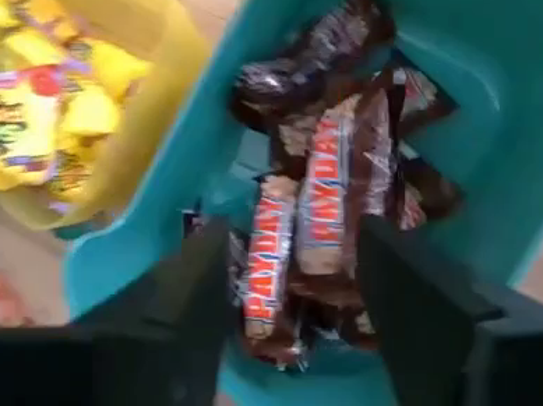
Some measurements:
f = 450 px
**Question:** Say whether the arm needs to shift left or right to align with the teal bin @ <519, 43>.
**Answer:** Right

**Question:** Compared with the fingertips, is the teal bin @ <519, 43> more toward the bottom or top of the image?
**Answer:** Top

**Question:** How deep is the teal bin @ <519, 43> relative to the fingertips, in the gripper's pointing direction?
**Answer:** Approximately 3.7 inches

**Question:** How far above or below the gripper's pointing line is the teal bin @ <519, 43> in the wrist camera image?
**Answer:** Up: 1.3 inches

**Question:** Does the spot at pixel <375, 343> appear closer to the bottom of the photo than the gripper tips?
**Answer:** Yes

